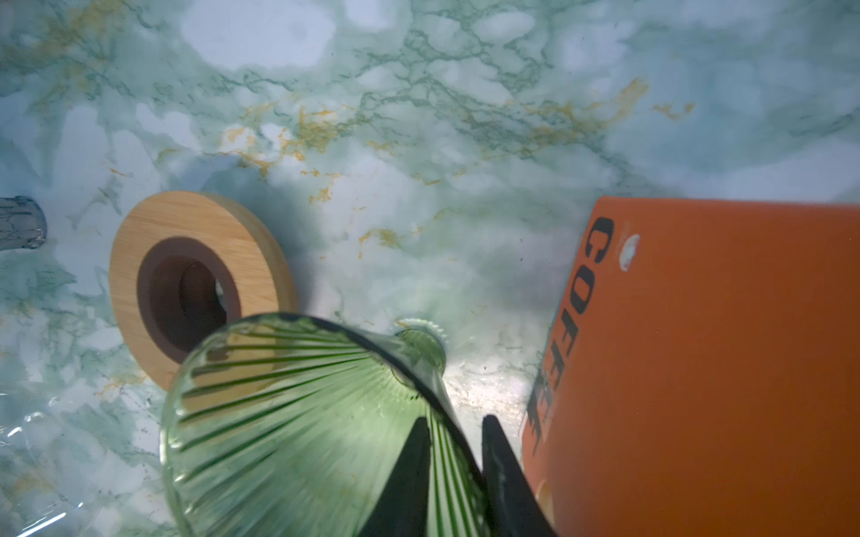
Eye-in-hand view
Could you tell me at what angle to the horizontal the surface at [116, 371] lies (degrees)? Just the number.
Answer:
0
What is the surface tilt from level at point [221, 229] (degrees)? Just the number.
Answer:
1
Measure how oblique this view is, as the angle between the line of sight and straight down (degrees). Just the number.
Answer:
19
